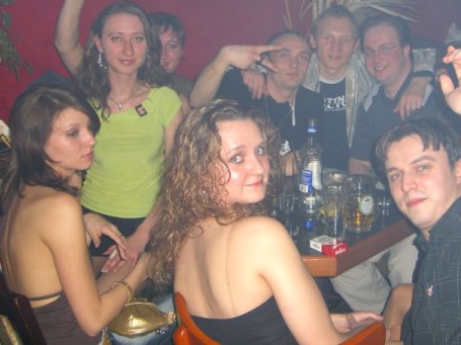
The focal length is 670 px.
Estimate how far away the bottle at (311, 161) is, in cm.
211.7
